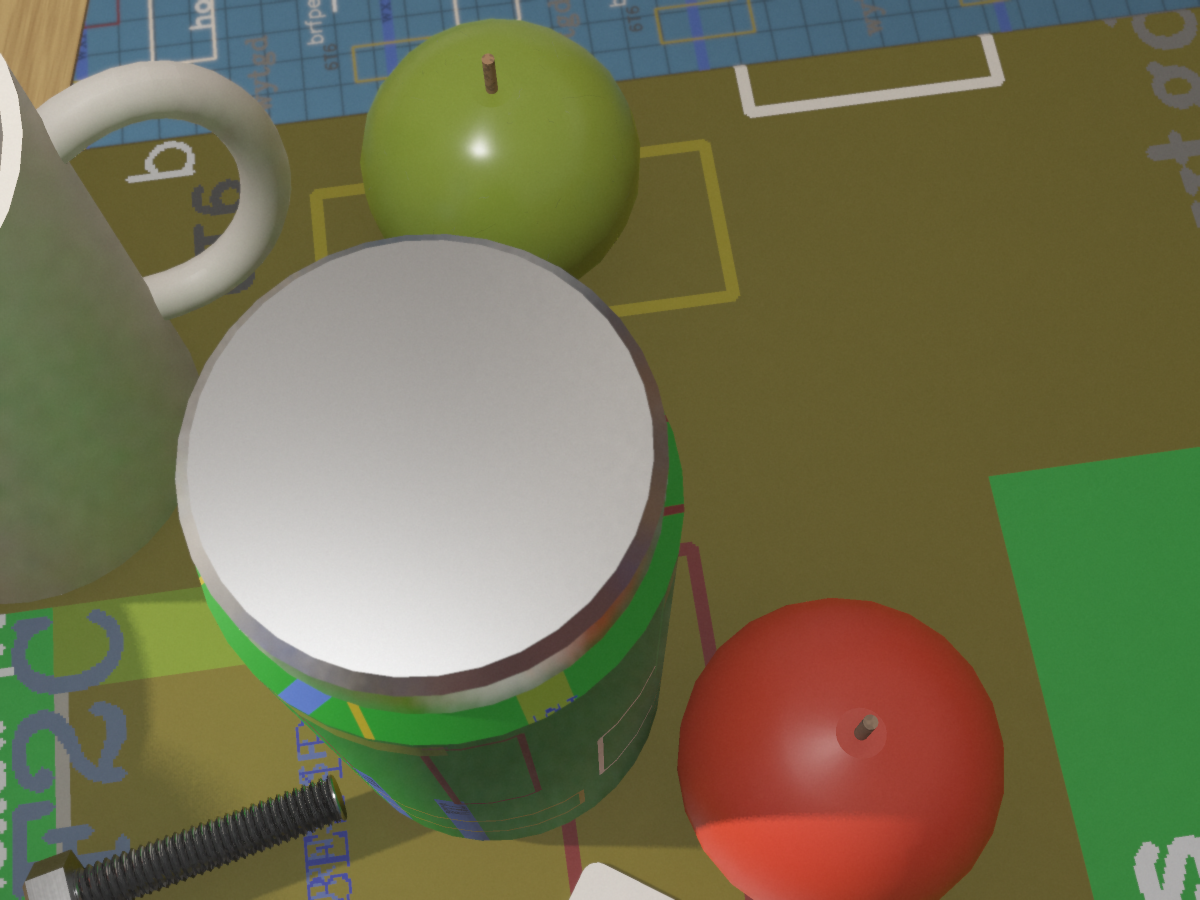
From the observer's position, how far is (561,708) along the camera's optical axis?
199 millimetres

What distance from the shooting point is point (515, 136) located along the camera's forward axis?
0.991 ft

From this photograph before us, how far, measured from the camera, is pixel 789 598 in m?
0.324

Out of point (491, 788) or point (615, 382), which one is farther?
point (491, 788)

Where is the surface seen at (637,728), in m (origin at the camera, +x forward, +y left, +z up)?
(0.270, -0.007, -0.050)

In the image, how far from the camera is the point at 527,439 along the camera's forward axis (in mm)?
190

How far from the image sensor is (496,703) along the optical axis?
195 millimetres

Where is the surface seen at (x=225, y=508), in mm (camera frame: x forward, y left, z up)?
(187, 46, -7)

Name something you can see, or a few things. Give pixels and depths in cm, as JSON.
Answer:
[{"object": "jar", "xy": [442, 525], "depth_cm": 18.6}]

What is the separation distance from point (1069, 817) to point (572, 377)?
0.567 ft

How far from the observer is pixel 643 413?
0.191 m

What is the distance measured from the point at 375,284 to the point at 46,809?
16.9 cm

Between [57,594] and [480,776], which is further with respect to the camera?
[57,594]

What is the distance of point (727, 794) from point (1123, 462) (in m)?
0.130

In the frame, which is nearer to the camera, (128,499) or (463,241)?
(463,241)

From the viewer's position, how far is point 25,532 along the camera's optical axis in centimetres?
29.1

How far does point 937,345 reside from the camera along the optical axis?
34.5cm

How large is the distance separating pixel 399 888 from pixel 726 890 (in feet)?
0.215
